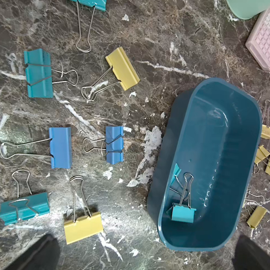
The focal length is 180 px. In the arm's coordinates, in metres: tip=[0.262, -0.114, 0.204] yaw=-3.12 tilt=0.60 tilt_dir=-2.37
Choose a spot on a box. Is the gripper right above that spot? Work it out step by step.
Box: pixel (215, 135)
Where the gripper would land: (84, 168)
Offset right in the image: about 0.245 m
Offset up in the image: about 0.039 m
Image right, in the arm's axes = (cos(yaw), sin(yaw)) = (cos(-3.12), sin(-3.12)) = (-1.000, -0.022)
Image up, in the arm's axes = (-sin(yaw), cos(yaw)) = (0.022, -1.000)
Move = offset right * image right + offset up * image up = 0.245 * (-1.000, -0.022) + 0.039 * (0.022, -1.000) = (-0.244, -0.044) m
Target = tip + move = (0.262, -0.114) + (-0.244, -0.044) = (0.018, -0.158) m
Length of the move = sqrt((-0.244)^2 + (-0.044)^2) = 0.248 m
Lined up (within 0.02 m)? 0.248 >= 0.02, so no
